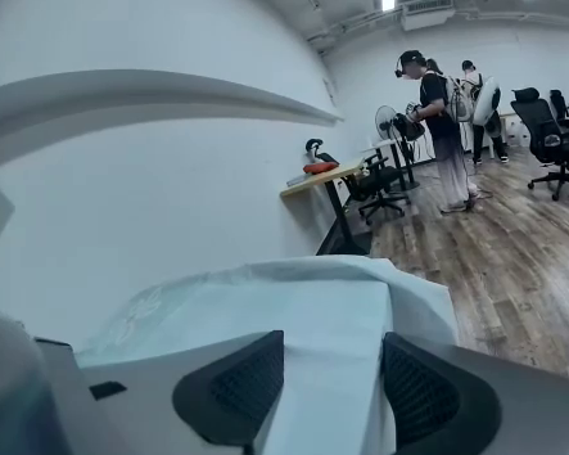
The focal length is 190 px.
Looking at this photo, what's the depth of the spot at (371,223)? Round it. approximately 198 centimeters
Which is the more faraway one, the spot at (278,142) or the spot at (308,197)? the spot at (308,197)
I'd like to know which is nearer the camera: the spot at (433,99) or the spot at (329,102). the spot at (433,99)
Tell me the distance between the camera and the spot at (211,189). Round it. approximately 101 centimeters
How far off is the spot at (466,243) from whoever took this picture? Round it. approximately 99 centimeters
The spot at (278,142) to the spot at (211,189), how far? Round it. approximately 89 centimeters
